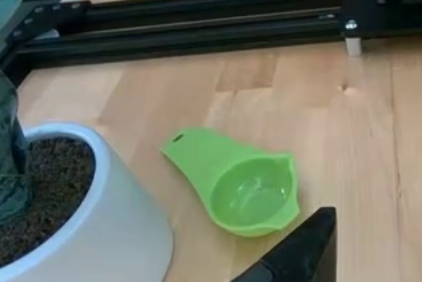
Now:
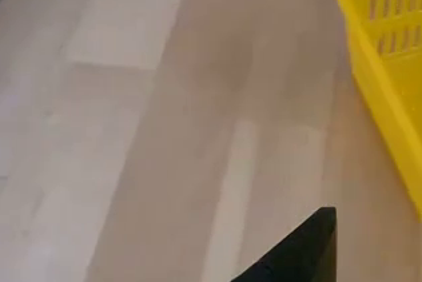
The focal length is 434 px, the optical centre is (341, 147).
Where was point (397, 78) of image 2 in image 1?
out of view
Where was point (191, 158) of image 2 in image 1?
out of view
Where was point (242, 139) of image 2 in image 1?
out of view
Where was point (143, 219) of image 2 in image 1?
out of view
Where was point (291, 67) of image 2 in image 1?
out of view
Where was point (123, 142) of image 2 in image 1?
out of view
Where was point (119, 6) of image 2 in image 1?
out of view
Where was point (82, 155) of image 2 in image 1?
out of view
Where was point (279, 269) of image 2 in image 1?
on the gripper
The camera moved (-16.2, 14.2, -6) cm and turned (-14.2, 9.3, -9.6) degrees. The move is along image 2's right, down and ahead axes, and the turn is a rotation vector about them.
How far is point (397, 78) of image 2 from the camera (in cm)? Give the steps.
Match in image 1: out of view, so can't triangulate
Depth by eye ≈ 23.6 cm
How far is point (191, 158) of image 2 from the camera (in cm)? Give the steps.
Match in image 1: out of view, so can't triangulate
Depth by eye ≈ 20.7 cm
